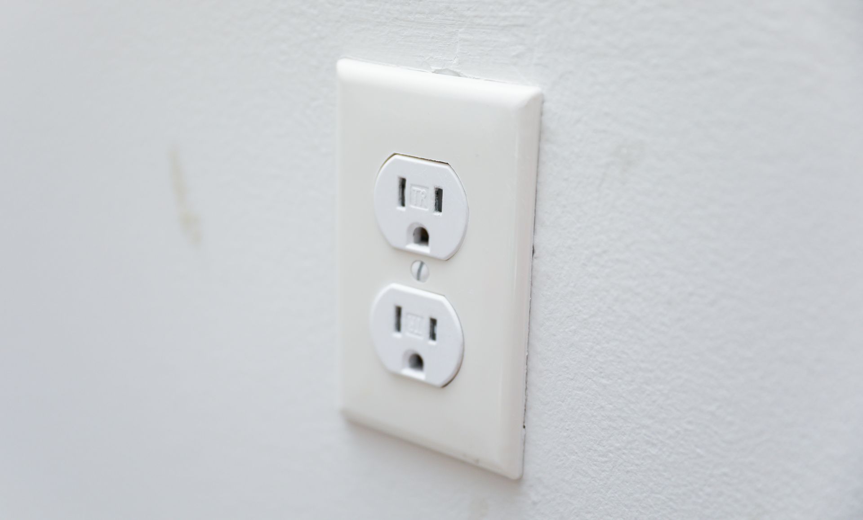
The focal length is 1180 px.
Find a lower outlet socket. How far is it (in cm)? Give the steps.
Position in the image: (417, 334)
Edges: (381, 291), (452, 378)
Size in pixels = √((452 - 381)² + (378 - 291)²) = 112 px
Physical size ≈ 3.3 cm
Distance = focal length · physical size / size in pixels = 1180 · 3.3 / 112 = 34.8 cm
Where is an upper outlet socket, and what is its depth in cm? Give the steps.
Position in the image: (421, 206)
Edges: (388, 159), (453, 254)
Size in pixels = √((453 - 388)² + (254 - 159)²) = 115 px
Physical size ≈ 3.3 cm
Distance = focal length · physical size / size in pixels = 1180 · 3.3 / 115 = 33.9 cm
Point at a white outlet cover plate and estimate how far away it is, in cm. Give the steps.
Position in the image: (464, 280)
Edges: (430, 73), (454, 456)
Size in pixels = √((454 - 430)² + (456 - 73)²) = 384 px
Physical size ≈ 11.1 cm
Distance = focal length · physical size / size in pixels = 1180 · 11.1 / 384 = 34.1 cm
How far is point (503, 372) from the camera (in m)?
0.339
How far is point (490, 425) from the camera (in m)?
0.344
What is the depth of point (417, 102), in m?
0.336
